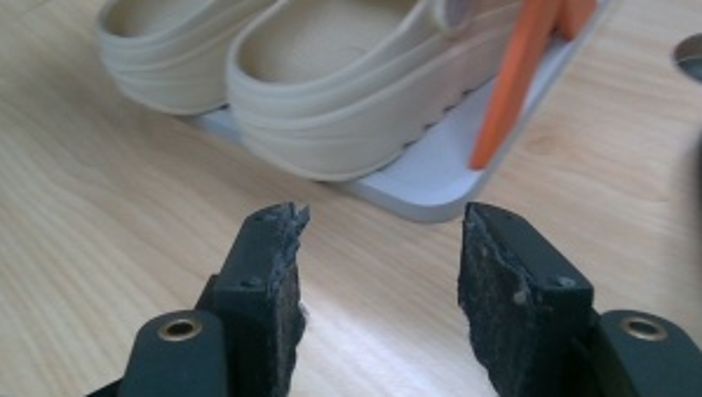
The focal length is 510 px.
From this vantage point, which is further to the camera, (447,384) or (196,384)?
(447,384)

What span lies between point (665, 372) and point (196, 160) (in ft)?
0.849

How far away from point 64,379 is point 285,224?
17.4 cm

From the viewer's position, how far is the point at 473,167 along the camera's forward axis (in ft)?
0.759

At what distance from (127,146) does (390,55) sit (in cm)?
17.6

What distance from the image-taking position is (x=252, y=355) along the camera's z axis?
7.4 centimetres

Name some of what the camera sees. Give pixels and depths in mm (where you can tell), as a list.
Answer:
- beige clogs (348, 52)
- orange post (529, 52): 219 mm

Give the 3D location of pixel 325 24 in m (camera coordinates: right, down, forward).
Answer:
(-0.013, -0.089, 0.265)

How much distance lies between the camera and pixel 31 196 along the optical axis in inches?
11.37

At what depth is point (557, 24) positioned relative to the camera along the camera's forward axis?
27.1 centimetres

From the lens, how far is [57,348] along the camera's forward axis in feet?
0.723

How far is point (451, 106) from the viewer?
0.256m

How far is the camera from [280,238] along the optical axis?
90 millimetres

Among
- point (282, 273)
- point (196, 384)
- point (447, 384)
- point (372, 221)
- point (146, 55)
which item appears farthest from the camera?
point (146, 55)

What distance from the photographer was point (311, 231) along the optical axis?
0.786ft

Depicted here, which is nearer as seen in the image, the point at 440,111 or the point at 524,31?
the point at 524,31

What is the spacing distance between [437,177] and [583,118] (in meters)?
0.086

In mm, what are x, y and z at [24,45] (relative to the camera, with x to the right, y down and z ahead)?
(-262, -123, 406)
